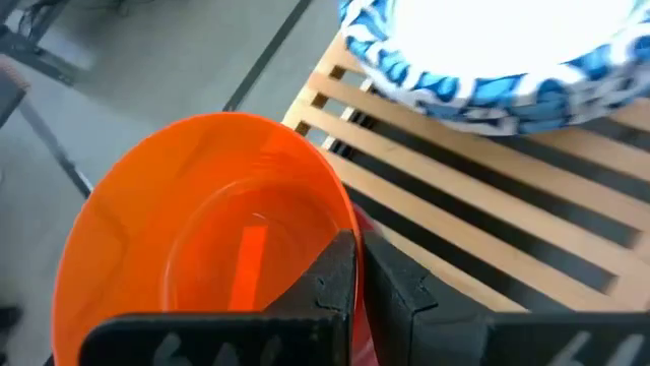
I want the one farther from the camera, the red-orange plastic bowl at (204, 224) or point (49, 221).

point (49, 221)

Report the depth value at point (79, 137).

200 cm

Give the depth of point (93, 115) relative to the camera.

201 cm

Estimate depth: point (26, 73).

245 cm

Estimate the camera's range to point (157, 37).

200 cm

What is the depth value of point (45, 115)?

220 cm

